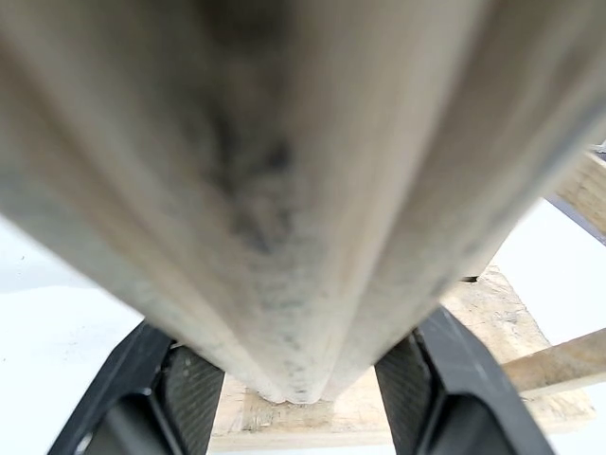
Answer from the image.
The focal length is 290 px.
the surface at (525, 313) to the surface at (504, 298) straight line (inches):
0.7
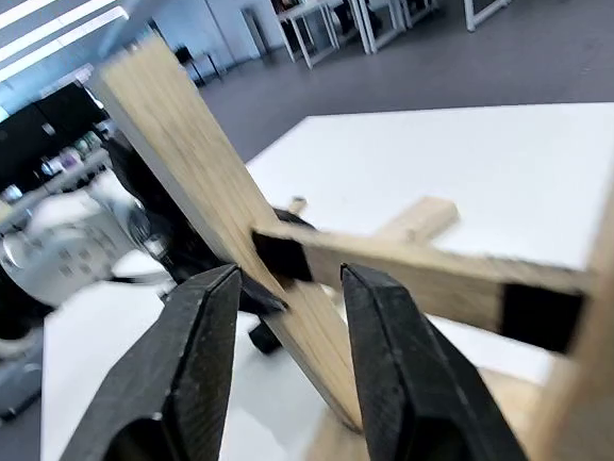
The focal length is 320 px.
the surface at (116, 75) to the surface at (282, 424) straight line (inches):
9.5
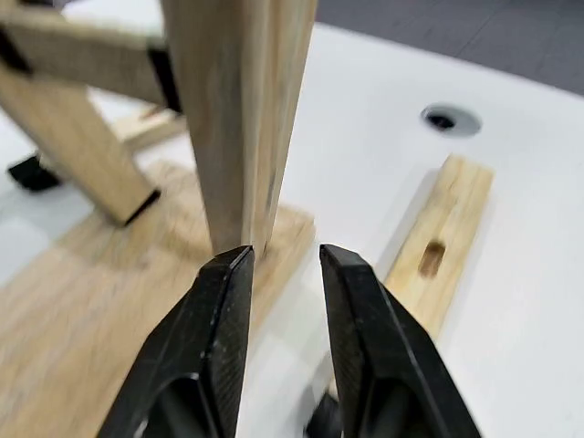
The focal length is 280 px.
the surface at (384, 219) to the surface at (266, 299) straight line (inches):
5.0
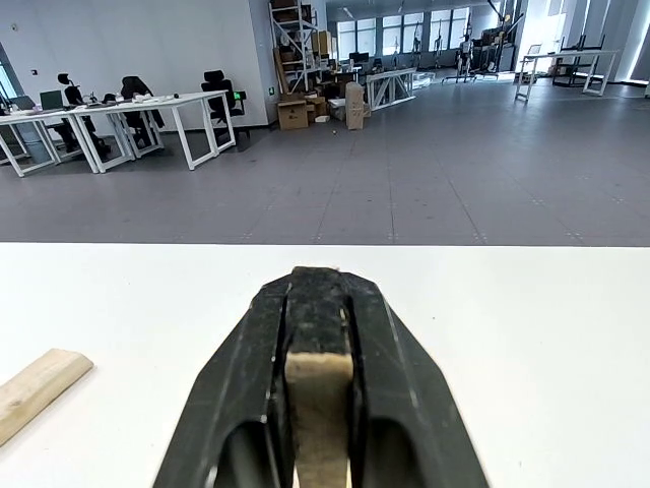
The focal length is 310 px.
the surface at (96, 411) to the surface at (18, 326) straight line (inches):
7.3
